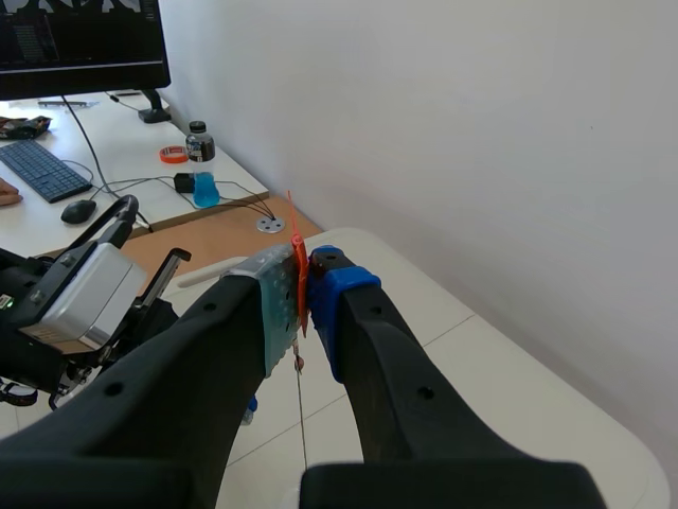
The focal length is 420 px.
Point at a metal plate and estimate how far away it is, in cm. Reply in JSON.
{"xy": [267, 225], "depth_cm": 108.2}
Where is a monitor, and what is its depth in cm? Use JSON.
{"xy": [61, 47], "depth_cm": 114.3}
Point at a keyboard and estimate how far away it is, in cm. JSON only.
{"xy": [32, 161], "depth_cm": 118.5}
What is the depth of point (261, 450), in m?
0.402
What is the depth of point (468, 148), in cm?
66.1
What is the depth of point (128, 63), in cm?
125.2
